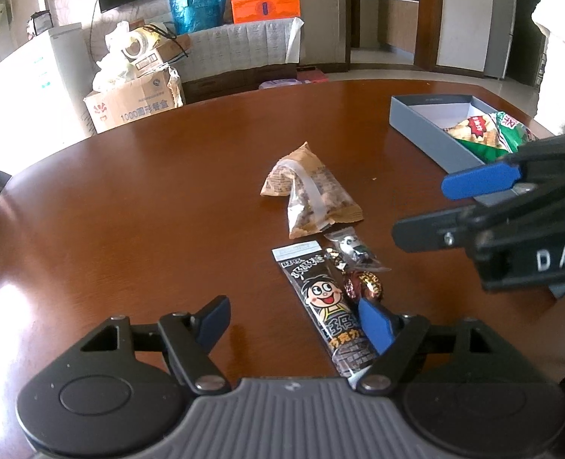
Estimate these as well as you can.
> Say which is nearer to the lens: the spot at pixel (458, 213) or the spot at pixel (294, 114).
The spot at pixel (458, 213)
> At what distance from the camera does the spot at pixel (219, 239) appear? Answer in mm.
Roughly 222 mm
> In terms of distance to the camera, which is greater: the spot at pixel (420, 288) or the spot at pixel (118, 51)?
The spot at pixel (118, 51)
